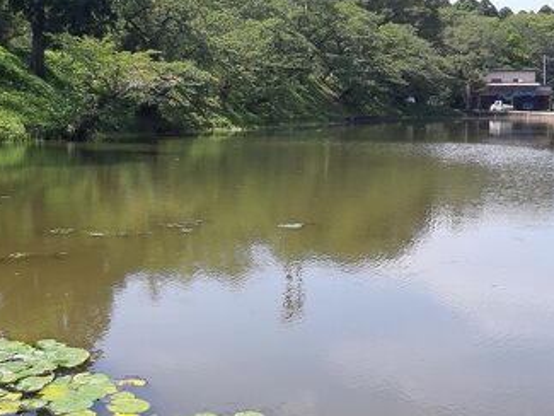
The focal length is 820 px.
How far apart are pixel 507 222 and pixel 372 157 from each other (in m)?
13.7

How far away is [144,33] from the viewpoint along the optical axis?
128 ft

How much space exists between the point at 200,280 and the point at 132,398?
4369 mm

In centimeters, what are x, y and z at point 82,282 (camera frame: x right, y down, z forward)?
(-234, 89, 969)

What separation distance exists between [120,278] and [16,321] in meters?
2.27

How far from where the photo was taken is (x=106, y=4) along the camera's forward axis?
114 feet

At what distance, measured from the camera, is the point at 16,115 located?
3044 cm

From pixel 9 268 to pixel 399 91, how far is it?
63.2 metres

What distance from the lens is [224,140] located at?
36204mm

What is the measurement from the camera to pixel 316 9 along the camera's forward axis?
5634 centimetres

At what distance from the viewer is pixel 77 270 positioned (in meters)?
10.3

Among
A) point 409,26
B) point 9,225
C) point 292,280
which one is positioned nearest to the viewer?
point 292,280

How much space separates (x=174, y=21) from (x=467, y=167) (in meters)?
18.6

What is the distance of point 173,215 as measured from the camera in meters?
14.9

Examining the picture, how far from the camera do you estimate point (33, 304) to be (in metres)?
8.54

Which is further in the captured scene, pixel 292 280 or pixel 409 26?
pixel 409 26

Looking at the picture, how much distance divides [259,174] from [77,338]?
15.2 m

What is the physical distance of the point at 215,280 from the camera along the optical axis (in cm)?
1036

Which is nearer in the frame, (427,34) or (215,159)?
(215,159)

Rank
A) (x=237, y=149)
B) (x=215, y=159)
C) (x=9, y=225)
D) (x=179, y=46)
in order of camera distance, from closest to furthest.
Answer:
(x=9, y=225), (x=215, y=159), (x=237, y=149), (x=179, y=46)

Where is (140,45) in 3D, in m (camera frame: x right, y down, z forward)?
(-6.61, -7.91, 39.09)

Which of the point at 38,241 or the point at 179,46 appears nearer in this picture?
the point at 38,241

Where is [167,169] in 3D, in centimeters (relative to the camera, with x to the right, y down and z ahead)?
(-304, -107, 2259)
